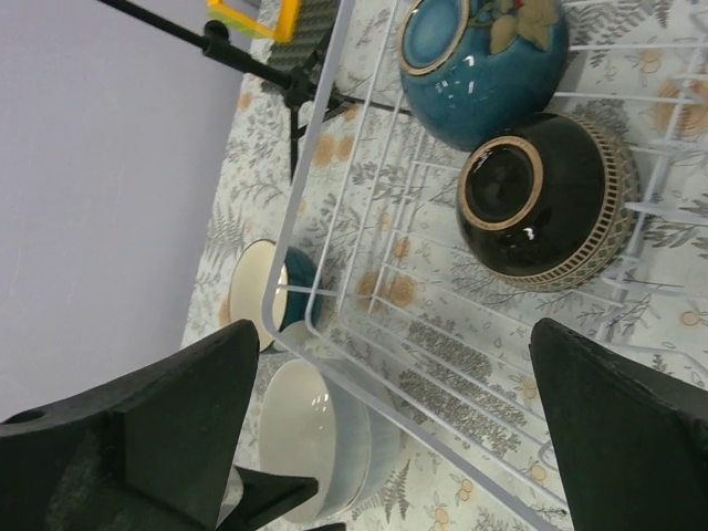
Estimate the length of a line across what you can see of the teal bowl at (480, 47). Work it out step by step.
Real span ≈ 10.4 cm
Edges: (401, 75), (561, 75)
Apparent span = 561 - 401 = 160 px
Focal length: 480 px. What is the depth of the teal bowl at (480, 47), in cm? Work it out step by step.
Distance = focal length · real span / apparent span = 480 · 10.4 / 160 = 31.2 cm
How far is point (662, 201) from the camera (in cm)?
28.7
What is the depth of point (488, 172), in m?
0.27
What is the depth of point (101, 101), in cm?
62.8
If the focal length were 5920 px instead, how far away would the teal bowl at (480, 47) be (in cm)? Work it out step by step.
Distance = focal length · real span / apparent span = 5920 · 10.4 / 160 = 384.8 cm
